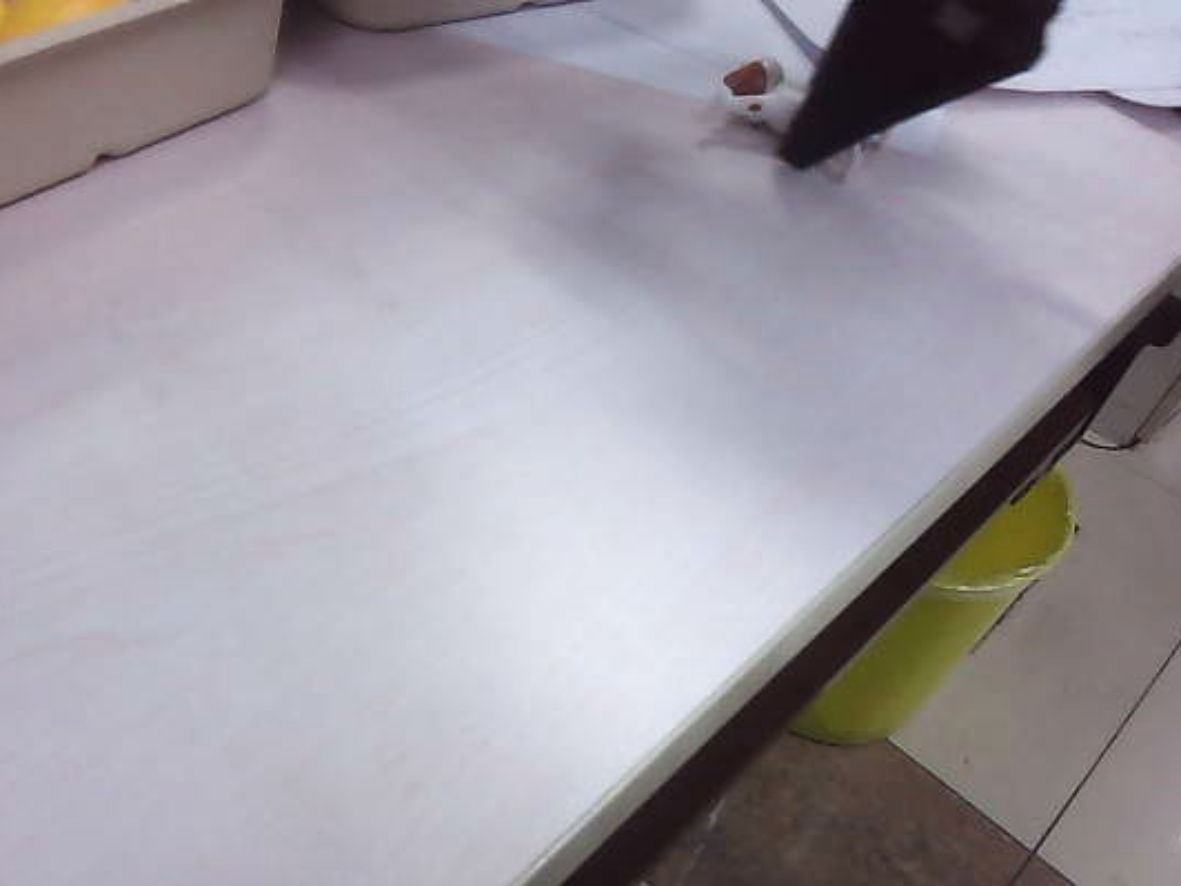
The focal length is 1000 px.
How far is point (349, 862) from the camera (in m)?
0.172
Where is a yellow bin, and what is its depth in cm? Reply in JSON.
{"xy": [909, 660], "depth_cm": 89.3}
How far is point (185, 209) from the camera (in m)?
0.289
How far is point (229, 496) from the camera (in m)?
0.222
